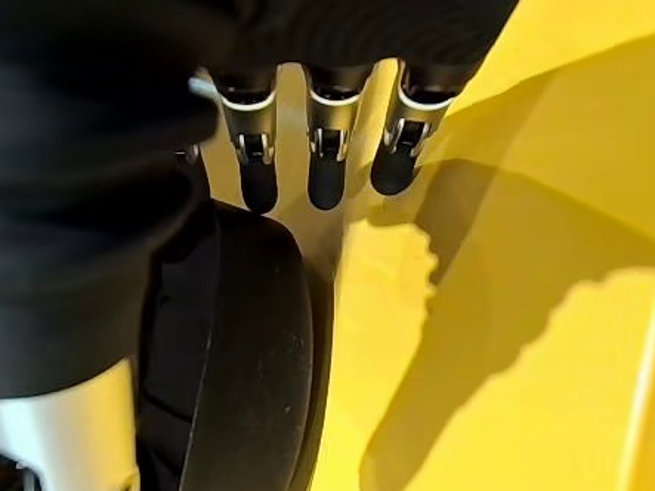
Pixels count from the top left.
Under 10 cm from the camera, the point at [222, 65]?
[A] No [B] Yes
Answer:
B
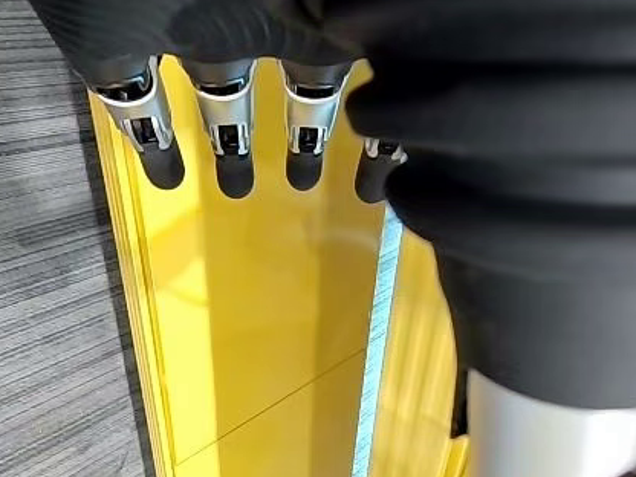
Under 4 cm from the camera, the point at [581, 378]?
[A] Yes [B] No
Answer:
B
